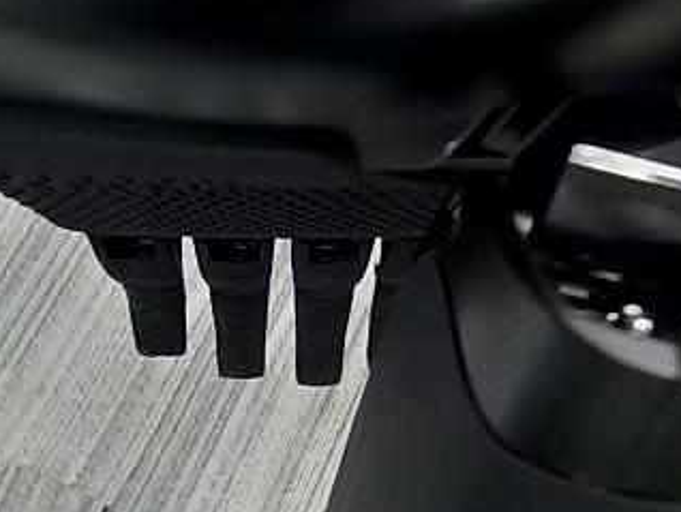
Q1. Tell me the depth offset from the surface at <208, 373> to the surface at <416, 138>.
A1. -50.5 cm.

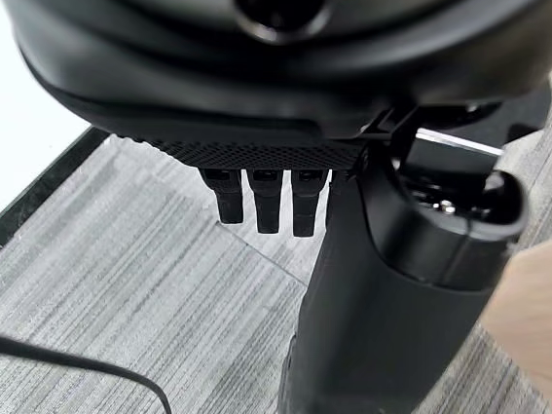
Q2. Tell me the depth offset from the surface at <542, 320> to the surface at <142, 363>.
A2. 17.4 cm.

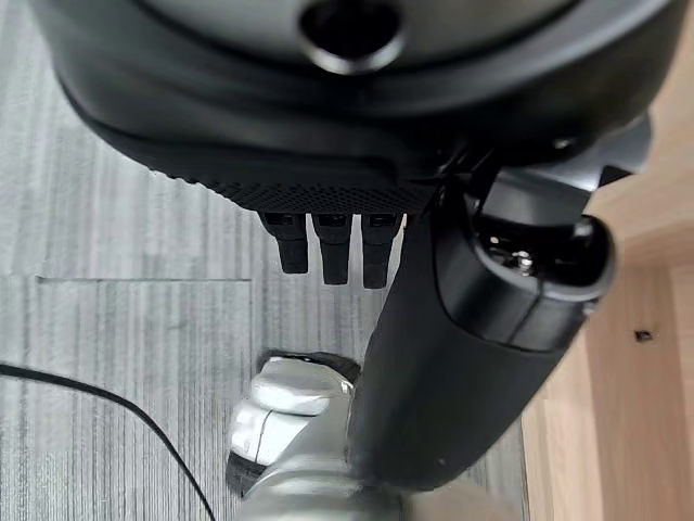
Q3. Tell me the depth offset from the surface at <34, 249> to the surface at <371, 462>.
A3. -38.3 cm.

